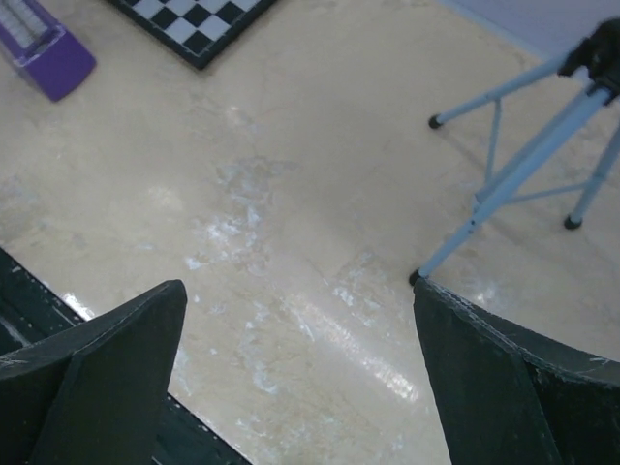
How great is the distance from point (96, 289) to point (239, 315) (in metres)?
0.19

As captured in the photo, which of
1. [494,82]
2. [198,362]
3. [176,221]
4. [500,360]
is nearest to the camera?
[500,360]

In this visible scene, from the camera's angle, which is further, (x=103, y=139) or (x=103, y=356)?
(x=103, y=139)

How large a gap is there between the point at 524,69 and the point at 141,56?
0.59 metres

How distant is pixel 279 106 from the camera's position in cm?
62.1

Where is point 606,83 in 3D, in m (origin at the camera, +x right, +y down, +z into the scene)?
(0.200, -0.100, 0.285)

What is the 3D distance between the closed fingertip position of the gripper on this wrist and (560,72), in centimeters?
28.9

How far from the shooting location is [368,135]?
0.61 metres

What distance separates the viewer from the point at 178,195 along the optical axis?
1.904ft

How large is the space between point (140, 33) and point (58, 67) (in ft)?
0.45

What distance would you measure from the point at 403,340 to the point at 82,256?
435mm

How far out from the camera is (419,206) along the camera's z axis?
578 millimetres

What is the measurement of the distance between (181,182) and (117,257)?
132 mm

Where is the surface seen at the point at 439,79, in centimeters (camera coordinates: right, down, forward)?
(19.4, -22.9, 63.6)

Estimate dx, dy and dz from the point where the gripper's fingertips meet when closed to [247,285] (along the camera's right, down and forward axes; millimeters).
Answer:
(-77, 41, 398)

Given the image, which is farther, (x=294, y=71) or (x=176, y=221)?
(x=294, y=71)

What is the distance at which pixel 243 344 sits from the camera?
525 millimetres

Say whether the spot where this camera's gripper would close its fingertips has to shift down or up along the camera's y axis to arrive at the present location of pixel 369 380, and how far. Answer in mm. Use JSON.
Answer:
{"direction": "down", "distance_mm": 153}

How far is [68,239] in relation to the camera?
561 mm

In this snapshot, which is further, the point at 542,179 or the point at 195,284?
the point at 542,179

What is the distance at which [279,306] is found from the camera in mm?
539

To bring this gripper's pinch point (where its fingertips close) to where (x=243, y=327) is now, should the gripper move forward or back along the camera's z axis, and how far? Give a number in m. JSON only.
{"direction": "forward", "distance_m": 0.383}

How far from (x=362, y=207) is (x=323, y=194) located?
0.189ft

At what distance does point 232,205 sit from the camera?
57.7 centimetres

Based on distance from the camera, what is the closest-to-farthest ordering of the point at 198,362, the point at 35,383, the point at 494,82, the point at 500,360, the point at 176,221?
the point at 35,383 → the point at 500,360 → the point at 198,362 → the point at 176,221 → the point at 494,82

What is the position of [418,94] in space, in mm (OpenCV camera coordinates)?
(161, -205, 628)

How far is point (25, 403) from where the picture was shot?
0.204 feet
